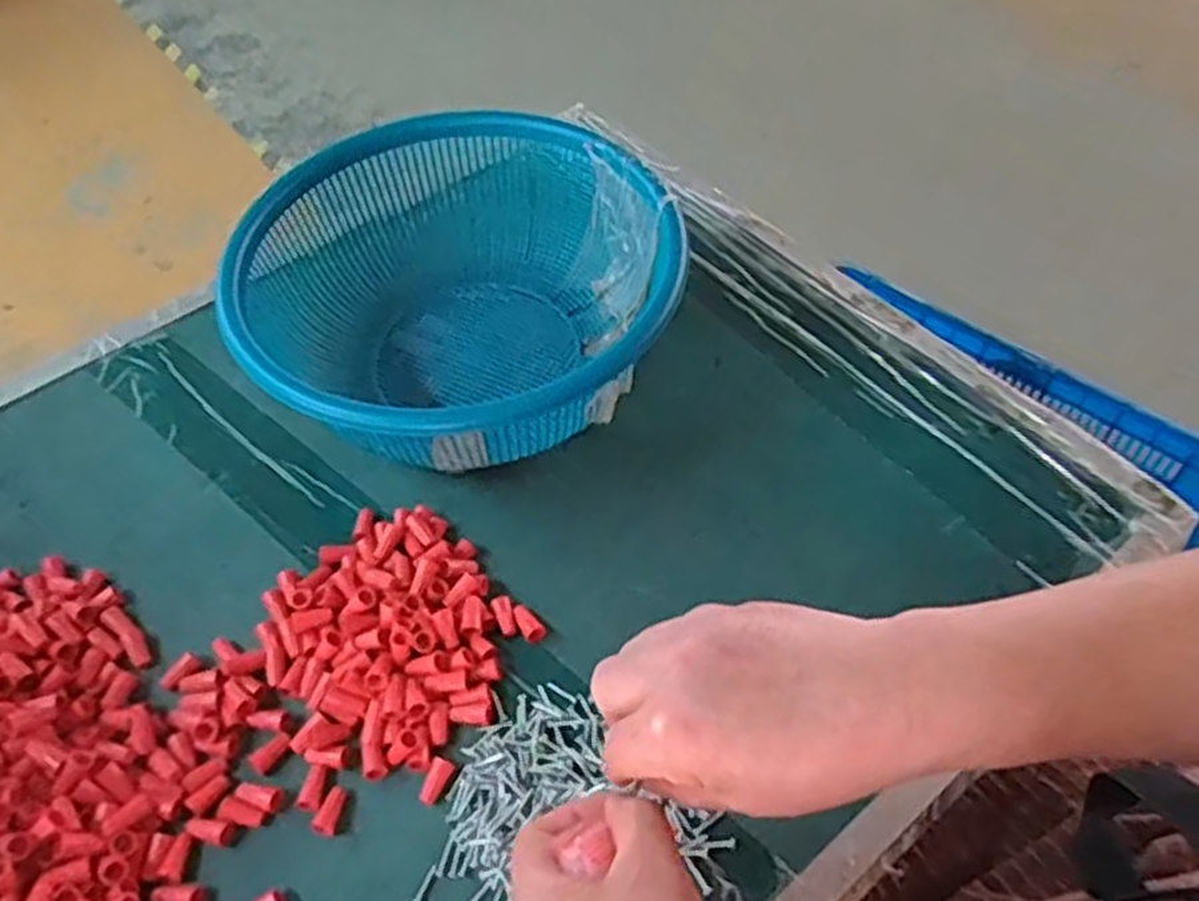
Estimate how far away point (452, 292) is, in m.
0.556
